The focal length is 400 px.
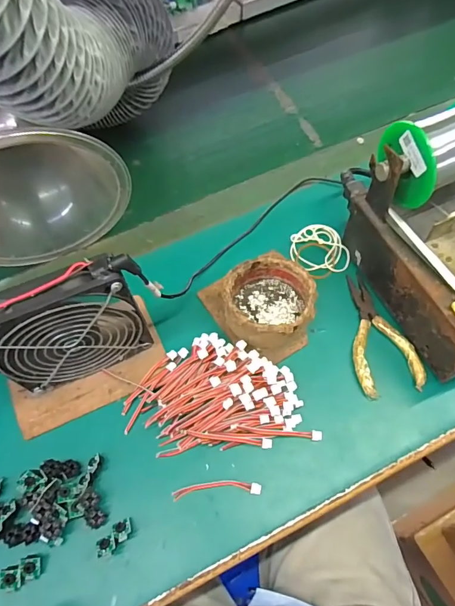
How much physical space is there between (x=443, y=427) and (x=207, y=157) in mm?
406

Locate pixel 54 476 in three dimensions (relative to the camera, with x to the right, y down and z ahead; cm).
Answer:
(-14.2, 14.5, 32.0)

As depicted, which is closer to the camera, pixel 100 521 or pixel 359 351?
pixel 100 521

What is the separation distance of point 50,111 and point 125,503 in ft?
1.034

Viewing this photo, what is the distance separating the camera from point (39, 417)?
1.184ft

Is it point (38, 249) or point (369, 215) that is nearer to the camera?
point (369, 215)

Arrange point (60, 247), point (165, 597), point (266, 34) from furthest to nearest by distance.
point (266, 34), point (60, 247), point (165, 597)

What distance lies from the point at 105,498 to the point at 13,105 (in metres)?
0.309

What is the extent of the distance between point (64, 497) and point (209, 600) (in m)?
0.268

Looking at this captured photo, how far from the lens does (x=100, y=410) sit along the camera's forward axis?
1.191ft

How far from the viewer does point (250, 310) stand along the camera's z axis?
40.6 centimetres

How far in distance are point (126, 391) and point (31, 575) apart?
0.159m

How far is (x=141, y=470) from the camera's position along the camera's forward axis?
0.334m

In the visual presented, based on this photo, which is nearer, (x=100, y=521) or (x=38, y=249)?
(x=100, y=521)

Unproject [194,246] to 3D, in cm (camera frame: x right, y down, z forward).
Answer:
(-3.5, -5.6, 43.7)

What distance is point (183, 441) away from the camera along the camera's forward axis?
1.122ft

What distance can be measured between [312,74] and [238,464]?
556 mm

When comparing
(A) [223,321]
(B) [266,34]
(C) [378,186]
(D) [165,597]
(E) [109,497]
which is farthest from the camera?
(B) [266,34]

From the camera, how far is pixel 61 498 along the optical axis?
12.43 inches

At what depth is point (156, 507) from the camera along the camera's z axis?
31.9cm

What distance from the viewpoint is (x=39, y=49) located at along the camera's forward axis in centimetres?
28.4

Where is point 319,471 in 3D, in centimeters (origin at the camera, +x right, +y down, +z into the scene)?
(7.9, 14.6, 33.0)

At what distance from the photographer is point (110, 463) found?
341 mm
